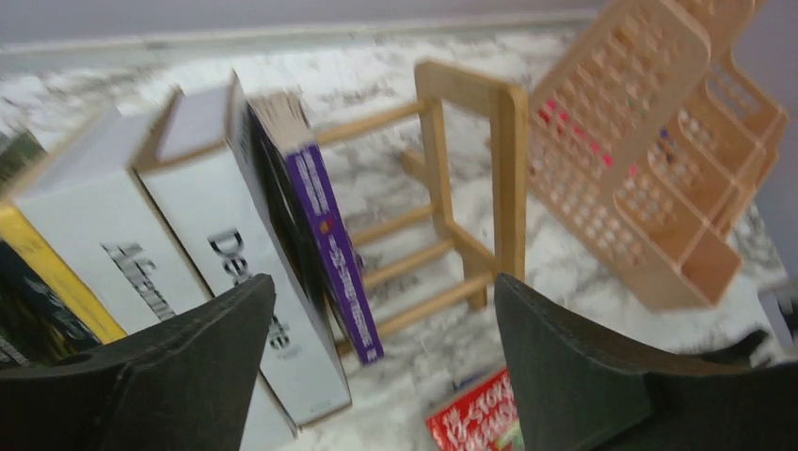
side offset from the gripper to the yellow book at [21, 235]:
15.0 centimetres left.
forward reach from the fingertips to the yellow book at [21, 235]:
2.5 centimetres.
